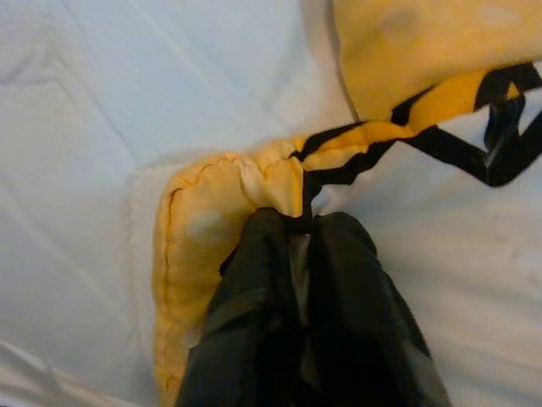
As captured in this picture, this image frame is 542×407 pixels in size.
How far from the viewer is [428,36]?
3.39 inches

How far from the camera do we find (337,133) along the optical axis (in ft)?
0.32

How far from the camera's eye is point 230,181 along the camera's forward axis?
3.78 inches

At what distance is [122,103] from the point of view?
0.10m

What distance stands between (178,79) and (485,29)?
79 mm

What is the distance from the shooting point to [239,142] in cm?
9.6

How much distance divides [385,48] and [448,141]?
0.03 m

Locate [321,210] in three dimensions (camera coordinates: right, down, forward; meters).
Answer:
(0.013, 0.002, 0.093)

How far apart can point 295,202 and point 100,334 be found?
71 mm

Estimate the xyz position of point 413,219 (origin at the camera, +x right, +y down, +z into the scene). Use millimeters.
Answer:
(37, 4, 89)

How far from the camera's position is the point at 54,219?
0.314 feet

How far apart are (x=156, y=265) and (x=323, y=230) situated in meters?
0.05

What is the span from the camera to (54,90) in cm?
9.4

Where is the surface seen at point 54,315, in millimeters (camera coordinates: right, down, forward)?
(-62, 32, 98)

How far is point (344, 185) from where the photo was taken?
92 millimetres

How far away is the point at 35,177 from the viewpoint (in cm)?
9.3

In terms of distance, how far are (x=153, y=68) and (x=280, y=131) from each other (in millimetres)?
40

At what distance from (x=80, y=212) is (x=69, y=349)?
4.0 centimetres
